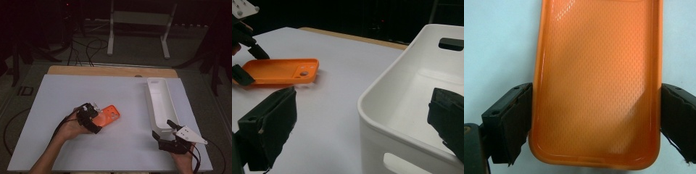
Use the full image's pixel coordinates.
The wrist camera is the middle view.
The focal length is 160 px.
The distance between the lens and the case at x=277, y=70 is 12 inches.
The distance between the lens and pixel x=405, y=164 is 7 inches.
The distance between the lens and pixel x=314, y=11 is 60 inches.
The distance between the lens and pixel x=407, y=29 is 74 inches.
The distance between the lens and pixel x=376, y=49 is 17 inches.
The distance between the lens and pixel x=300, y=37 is 22 inches.
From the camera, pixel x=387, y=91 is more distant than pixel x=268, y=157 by 4 inches.
